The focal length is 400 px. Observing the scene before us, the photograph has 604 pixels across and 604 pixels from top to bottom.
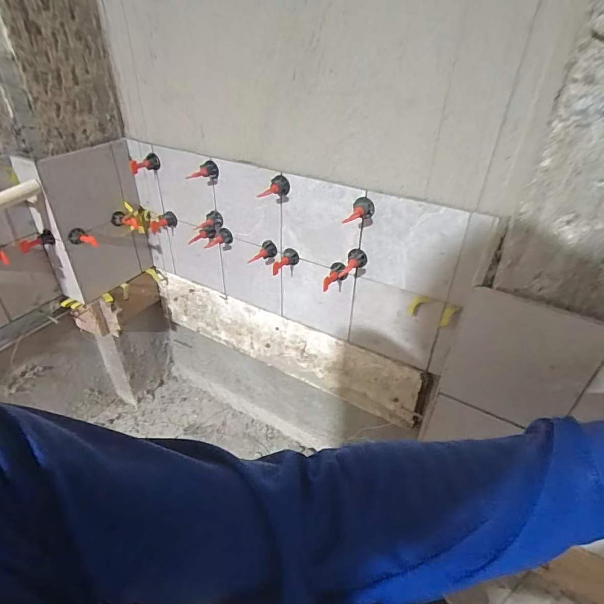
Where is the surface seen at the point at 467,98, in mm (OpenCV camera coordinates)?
(202, -247, 483)

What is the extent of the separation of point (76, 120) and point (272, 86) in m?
0.380

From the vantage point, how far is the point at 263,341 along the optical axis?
2.901 feet

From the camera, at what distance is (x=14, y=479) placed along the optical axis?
17.8 centimetres

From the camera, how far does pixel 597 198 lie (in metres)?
0.319

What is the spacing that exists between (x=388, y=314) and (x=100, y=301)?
0.595 m

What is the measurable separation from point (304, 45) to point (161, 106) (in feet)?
1.030

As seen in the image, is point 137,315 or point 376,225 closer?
point 376,225

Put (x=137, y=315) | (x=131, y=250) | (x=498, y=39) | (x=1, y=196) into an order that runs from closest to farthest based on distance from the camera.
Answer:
(x=498, y=39), (x=1, y=196), (x=131, y=250), (x=137, y=315)

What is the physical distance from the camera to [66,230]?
2.451 ft

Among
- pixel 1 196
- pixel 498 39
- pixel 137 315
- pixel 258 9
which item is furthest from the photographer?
pixel 137 315

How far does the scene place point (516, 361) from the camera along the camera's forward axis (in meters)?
0.399

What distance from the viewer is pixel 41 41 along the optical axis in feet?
2.098

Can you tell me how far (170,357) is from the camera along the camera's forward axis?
115.3cm

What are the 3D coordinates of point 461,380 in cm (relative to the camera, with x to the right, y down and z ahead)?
(17.7, 8.8, 44.3)

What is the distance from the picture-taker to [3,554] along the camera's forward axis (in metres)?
0.165

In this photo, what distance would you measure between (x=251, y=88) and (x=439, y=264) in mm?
414

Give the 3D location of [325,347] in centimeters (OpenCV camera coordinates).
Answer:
(4.7, 9.3, 80.3)

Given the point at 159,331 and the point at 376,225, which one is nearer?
the point at 376,225

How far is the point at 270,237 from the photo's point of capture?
2.426ft

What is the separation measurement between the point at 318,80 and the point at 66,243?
552 mm

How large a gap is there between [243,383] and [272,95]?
2.317 ft

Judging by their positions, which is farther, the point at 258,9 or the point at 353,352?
the point at 353,352
